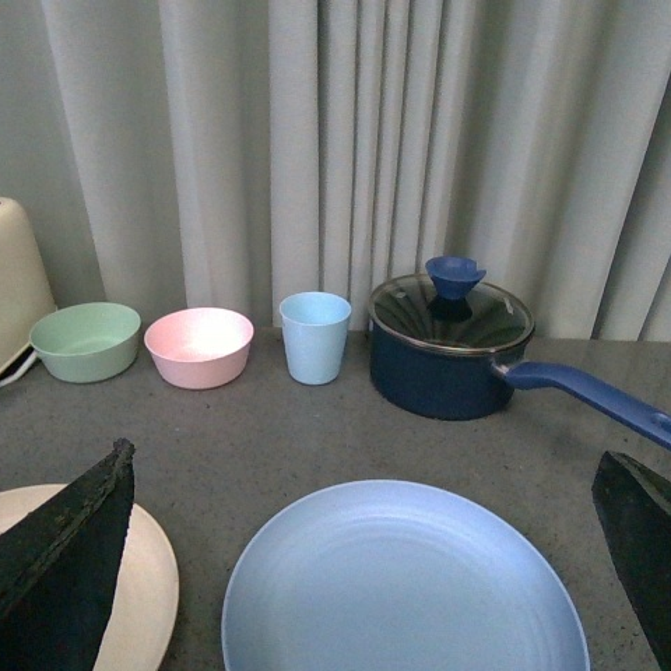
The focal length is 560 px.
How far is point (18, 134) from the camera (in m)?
0.62
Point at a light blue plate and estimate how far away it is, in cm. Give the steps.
Position in the image: (404, 589)
Edge pixels: (232, 575), (557, 575)
Apparent size = 557 - 232 = 325 px
Real size ≈ 21.8 cm
Depth = focal length × real size / apparent size = 560 × 21.8 / 325 = 37.6 cm
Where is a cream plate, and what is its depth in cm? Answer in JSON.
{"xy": [146, 593], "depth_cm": 35.9}
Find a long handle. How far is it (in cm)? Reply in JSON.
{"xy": [600, 407], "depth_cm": 44.3}
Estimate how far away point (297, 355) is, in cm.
58.6
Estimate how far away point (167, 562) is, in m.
0.37
